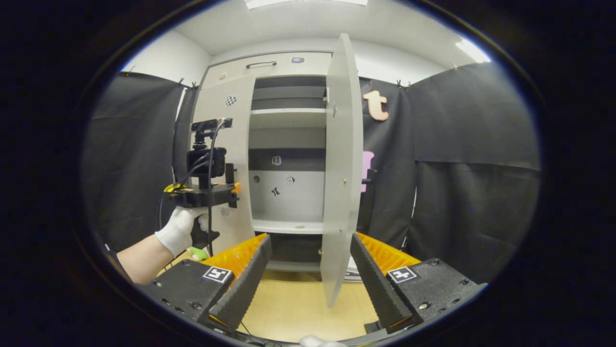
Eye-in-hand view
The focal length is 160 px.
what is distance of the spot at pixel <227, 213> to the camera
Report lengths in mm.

The estimated depth of the spot at pixel <227, 213> from the camera is 447 mm.

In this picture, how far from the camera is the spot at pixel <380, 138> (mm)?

The z-distance from the camera to the spot at pixel <380, 138> is 938 mm.

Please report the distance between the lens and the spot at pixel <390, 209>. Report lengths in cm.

The spot at pixel <390, 209> is at a depth of 102.7 cm.

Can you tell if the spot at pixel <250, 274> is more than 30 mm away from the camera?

yes

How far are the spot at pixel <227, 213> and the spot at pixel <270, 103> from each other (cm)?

distance from the spot at pixel <227, 213> to the spot at pixel <270, 103> is roughly 60.7 cm

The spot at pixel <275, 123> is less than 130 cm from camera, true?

yes

